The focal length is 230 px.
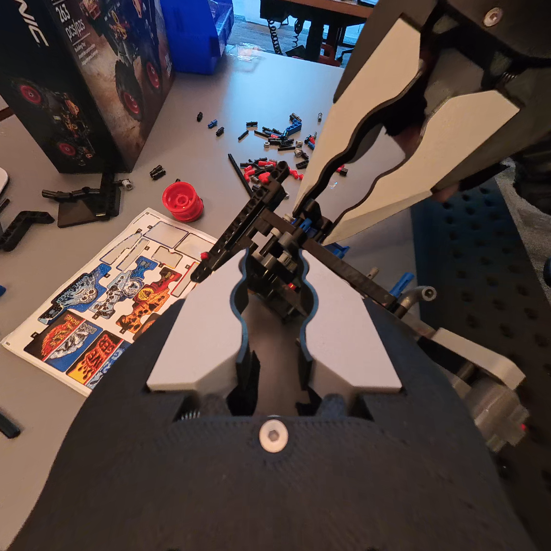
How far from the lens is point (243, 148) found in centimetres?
29.5

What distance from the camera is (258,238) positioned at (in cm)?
21.9

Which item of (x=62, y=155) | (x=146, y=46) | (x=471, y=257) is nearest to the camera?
(x=471, y=257)

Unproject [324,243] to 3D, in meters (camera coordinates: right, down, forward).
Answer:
(0.032, -0.021, 0.151)

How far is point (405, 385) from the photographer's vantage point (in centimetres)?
6.3

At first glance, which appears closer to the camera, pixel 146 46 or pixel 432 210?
pixel 432 210

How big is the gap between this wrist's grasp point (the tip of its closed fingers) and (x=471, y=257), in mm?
180

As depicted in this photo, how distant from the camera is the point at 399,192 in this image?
120 millimetres

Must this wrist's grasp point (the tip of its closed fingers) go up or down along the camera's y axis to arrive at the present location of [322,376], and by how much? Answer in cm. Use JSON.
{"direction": "down", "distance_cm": 4.5}

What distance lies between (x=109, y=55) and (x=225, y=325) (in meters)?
0.287

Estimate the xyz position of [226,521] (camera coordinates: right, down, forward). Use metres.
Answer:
(-0.008, 0.041, 0.039)

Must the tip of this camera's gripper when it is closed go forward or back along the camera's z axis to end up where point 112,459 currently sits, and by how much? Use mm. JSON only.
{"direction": "back", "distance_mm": 103}

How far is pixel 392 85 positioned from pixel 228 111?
11.83 inches

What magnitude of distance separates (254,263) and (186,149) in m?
0.225

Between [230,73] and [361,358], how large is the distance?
52.6 centimetres

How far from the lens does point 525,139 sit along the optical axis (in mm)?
96

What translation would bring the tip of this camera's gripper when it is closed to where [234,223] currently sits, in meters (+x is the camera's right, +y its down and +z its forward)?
(-0.027, -0.020, 0.003)

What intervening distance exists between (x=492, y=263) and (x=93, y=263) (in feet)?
1.117

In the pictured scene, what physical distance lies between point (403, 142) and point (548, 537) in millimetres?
229

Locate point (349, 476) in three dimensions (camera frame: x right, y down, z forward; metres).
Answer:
(0.014, 0.038, 0.043)

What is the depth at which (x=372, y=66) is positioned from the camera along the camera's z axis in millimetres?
114

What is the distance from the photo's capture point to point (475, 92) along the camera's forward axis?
11.0 cm

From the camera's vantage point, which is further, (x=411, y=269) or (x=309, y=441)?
(x=411, y=269)

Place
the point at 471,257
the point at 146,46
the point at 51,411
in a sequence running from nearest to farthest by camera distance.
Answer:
the point at 51,411, the point at 471,257, the point at 146,46

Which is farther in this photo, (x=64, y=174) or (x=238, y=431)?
(x=64, y=174)

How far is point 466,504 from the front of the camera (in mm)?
41

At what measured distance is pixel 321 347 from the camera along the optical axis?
73 mm
